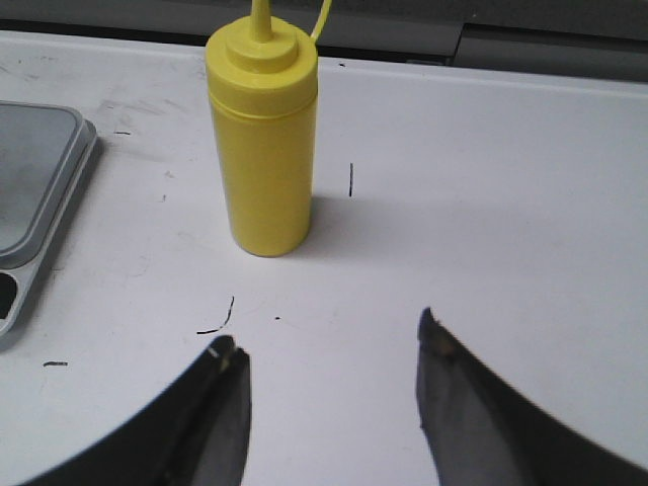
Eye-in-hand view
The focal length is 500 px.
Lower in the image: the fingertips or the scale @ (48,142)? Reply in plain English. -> The fingertips are lower in the image.
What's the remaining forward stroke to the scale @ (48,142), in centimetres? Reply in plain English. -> 28.6 cm ahead.
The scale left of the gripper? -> Yes
